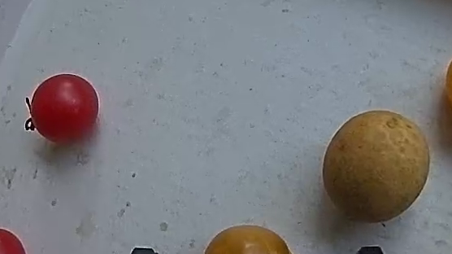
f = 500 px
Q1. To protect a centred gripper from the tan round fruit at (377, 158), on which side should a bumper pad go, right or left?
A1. Right.

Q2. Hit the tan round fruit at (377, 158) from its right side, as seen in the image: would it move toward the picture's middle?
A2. Yes.

